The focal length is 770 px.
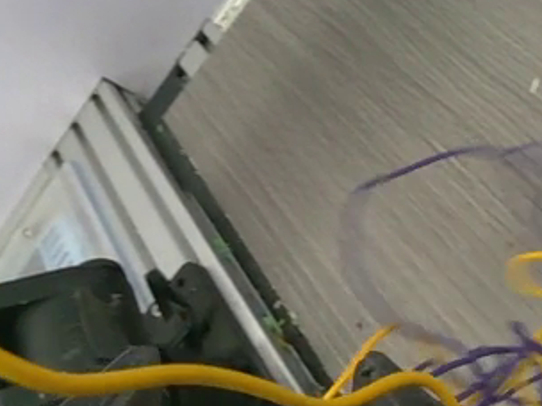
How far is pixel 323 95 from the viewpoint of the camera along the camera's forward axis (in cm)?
45.3

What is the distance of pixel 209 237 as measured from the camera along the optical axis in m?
0.482

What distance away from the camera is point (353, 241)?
404mm

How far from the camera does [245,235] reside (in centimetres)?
46.1

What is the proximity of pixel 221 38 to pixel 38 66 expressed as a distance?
0.500 feet

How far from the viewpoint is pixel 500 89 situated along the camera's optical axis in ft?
1.223

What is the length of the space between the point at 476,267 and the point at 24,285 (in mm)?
202

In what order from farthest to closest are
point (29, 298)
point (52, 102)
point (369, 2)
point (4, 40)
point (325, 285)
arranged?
point (52, 102) → point (4, 40) → point (369, 2) → point (325, 285) → point (29, 298)

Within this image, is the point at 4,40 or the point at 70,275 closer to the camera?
the point at 70,275

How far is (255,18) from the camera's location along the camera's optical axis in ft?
1.701

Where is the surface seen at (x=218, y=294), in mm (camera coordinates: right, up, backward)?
(-31, -55, -452)

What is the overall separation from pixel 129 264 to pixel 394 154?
0.212 meters

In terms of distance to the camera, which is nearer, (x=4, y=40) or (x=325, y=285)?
(x=325, y=285)

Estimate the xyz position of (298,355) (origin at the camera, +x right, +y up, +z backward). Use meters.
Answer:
(0.015, -0.082, -0.407)

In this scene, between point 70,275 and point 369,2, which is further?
point 369,2

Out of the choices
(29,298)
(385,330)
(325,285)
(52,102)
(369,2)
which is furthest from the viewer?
(52,102)

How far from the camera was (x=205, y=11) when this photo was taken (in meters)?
0.627

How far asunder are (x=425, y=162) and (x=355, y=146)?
0.157 ft

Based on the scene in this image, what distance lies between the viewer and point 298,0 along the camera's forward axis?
1.618ft

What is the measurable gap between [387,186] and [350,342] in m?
0.083

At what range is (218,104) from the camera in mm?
517

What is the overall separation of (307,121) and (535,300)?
181 mm

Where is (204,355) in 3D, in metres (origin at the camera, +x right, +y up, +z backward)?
(-0.038, -0.087, -0.434)
